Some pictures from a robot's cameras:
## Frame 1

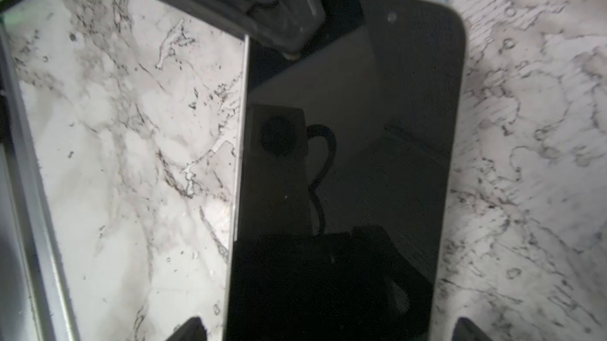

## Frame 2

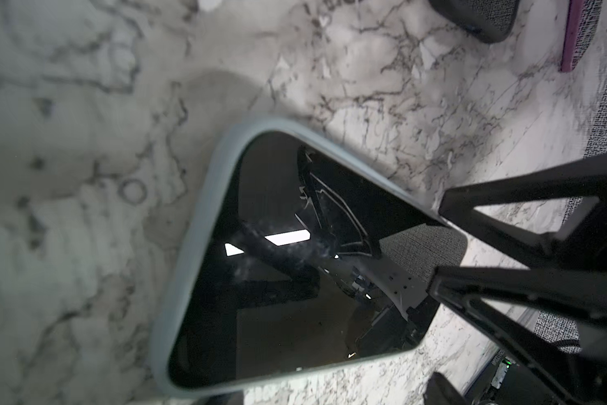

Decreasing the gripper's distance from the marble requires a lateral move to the left.
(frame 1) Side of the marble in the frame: right.
